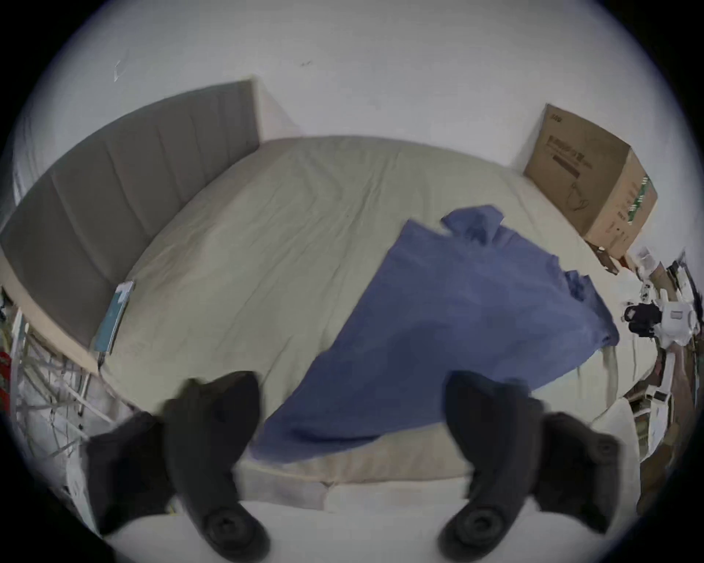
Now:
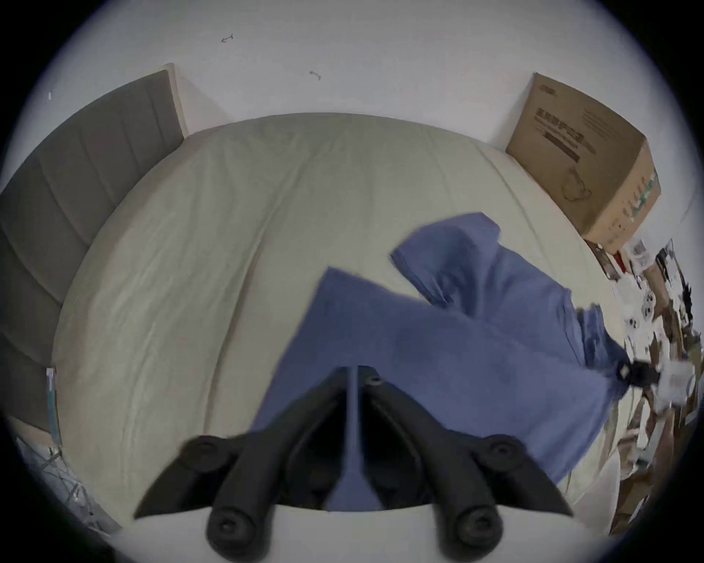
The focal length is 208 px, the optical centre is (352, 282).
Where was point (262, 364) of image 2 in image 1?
[379, 254]
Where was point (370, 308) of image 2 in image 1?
[432, 238]
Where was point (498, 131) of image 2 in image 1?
[516, 154]
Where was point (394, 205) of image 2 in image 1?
[440, 198]
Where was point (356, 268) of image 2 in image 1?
[423, 222]
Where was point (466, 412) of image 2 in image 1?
[489, 292]
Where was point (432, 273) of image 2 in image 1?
[463, 229]
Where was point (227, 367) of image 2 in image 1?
[358, 254]
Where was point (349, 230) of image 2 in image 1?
[416, 206]
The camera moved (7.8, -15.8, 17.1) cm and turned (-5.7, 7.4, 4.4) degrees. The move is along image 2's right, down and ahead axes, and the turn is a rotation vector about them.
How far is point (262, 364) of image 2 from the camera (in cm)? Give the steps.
In image 1: (379, 254)
Lens distortion: too large to triangulate
Estimated depth ≈ 17.0 cm
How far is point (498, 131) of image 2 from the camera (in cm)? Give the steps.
In image 1: (516, 154)
Lens distortion: too large to triangulate
Estimated depth ≈ 65.1 cm
